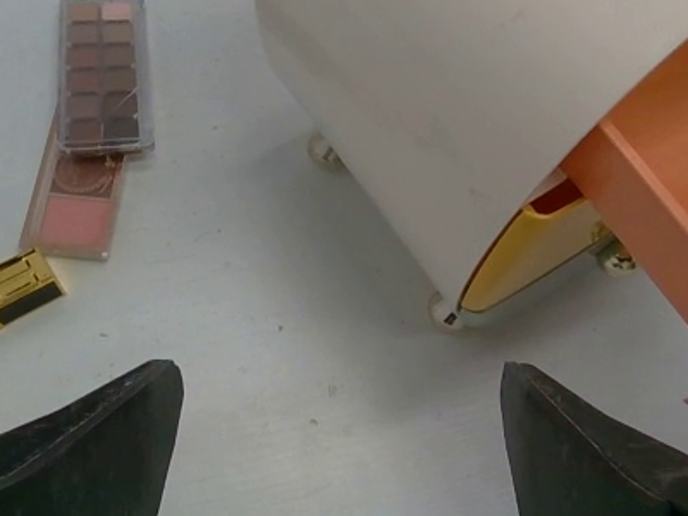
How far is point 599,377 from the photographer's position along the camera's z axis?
383mm

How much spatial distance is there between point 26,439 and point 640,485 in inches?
3.28

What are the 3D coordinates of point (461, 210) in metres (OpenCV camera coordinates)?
(0.042, -0.017, 0.242)

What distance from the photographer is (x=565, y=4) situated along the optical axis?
0.195 metres

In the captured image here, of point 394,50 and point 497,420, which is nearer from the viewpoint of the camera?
point 394,50

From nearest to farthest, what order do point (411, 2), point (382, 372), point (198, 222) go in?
point (411, 2) → point (382, 372) → point (198, 222)

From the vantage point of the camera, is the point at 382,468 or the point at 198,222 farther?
the point at 198,222

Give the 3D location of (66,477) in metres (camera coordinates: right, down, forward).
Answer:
(-0.039, 0.031, 0.094)

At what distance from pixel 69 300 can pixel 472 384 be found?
22.6cm

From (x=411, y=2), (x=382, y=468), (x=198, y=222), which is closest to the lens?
(x=411, y=2)

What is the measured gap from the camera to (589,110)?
7.62 inches

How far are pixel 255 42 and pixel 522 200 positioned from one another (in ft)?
0.973

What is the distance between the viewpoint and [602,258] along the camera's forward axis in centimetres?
35.4

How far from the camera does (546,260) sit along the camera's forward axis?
28.6 cm

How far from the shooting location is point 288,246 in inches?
15.62

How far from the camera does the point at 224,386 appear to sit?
0.357 metres

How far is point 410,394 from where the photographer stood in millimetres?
366

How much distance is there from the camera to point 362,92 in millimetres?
265

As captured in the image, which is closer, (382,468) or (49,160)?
(382,468)

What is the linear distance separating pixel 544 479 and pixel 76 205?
33.9 centimetres

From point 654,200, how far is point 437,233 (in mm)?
87

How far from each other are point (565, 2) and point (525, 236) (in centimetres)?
7.7

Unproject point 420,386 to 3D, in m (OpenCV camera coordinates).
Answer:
(0.042, 0.071, 0.369)
